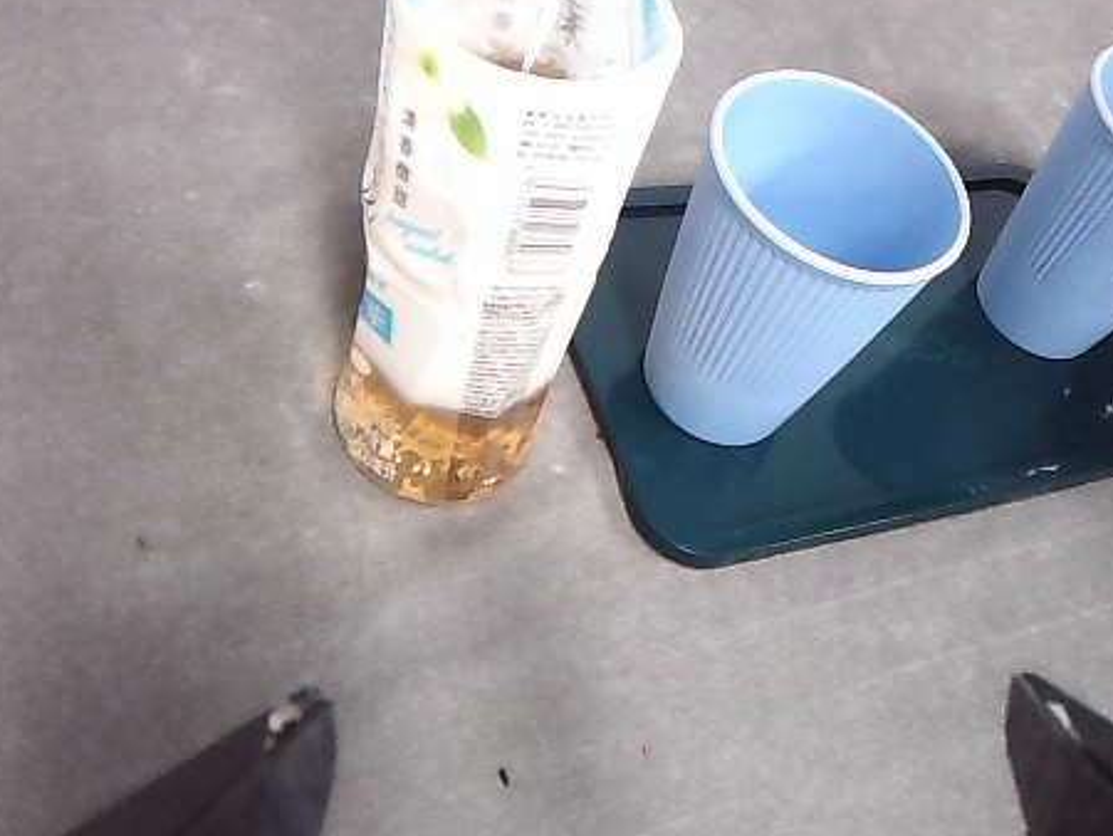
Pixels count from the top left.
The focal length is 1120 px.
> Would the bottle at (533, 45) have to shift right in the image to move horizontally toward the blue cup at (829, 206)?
Yes.
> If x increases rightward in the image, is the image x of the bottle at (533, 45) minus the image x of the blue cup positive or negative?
Negative.
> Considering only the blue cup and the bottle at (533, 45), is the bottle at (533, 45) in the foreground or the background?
The foreground.
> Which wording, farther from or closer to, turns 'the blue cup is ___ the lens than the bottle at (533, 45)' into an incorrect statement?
Closer to.
